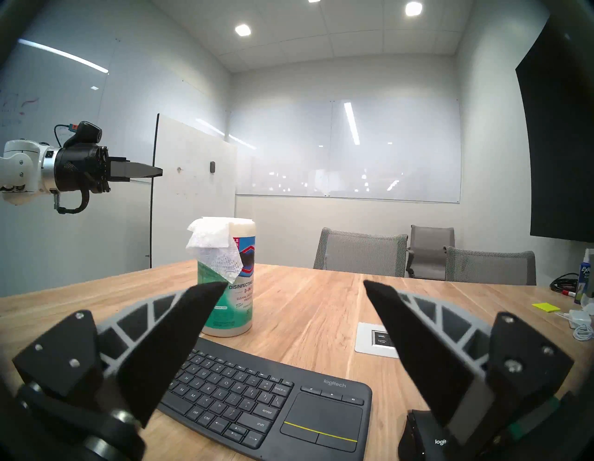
[INFO] the white wipe measured length: 0.105 m.
[INFO] the white wipe at column 211, row 244 to the dark-grey keyboard at column 236, row 397 dist: 0.222 m.
[INFO] closest between the white wipe and the dark-grey keyboard: The dark-grey keyboard.
[INFO] the white wipe width, estimated: 0.075 m.
